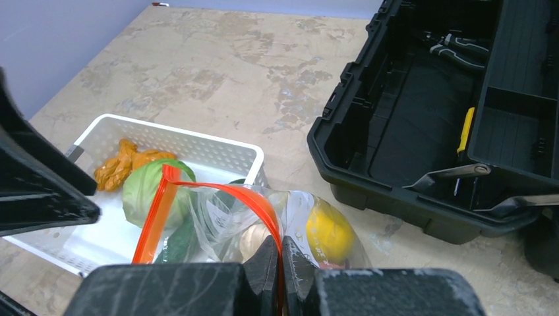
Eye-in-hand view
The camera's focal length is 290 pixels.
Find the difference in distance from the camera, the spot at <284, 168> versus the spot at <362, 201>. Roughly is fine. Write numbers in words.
nine centimetres
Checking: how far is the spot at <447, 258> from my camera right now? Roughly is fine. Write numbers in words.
thirty-three centimetres
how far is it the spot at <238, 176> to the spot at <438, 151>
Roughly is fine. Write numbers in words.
twenty-nine centimetres
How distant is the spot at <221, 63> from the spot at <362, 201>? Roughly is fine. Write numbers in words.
forty-three centimetres
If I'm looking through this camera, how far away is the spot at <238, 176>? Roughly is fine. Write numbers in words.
forty-four centimetres
